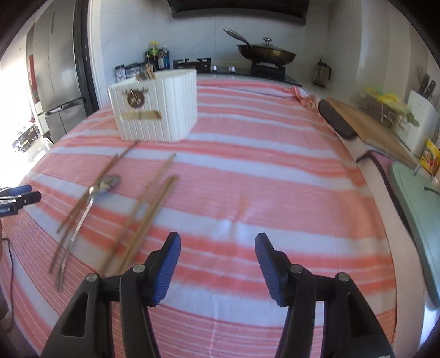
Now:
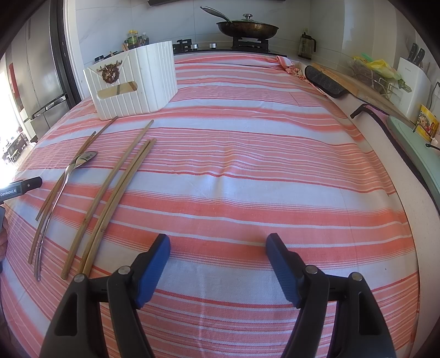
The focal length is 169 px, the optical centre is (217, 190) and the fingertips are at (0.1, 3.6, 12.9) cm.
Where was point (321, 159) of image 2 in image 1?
[323, 207]
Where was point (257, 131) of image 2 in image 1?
[270, 176]
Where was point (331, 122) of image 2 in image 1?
[337, 168]
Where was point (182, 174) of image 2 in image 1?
[203, 216]
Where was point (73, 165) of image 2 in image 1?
[98, 188]
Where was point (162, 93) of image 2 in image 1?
[185, 125]
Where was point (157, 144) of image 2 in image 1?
[180, 182]
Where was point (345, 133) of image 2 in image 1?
[349, 179]
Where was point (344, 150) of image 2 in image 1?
[345, 198]
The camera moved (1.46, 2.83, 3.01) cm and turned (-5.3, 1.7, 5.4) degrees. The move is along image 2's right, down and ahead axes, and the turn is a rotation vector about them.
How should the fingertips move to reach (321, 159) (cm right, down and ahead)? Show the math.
Same point in image 1: (323, 207)
Lens distortion: too large to triangulate
Depth by eye ≈ 17.1 cm
Right of the camera ≈ 12.4 cm
Down from the camera ≈ -3.7 cm
Offset = (right, down, depth) - fingertips = (12.4, -3.7, 17.1) - (0.1, 3.6, 12.9) = (12.3, -7.3, 4.2) cm
Between the fingers? no
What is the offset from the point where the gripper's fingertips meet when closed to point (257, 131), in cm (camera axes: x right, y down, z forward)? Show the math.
Same point in image 1: (270, 176)
Lens distortion: too large to triangulate
Depth by eye ≈ 20.5 cm
Right of the camera ≈ 5.3 cm
Down from the camera ≈ -7.6 cm
Offset = (right, down, depth) - fingertips = (5.3, -7.6, 20.5) - (0.1, 3.6, 12.9) = (5.2, -11.2, 7.6) cm
Between the fingers? no
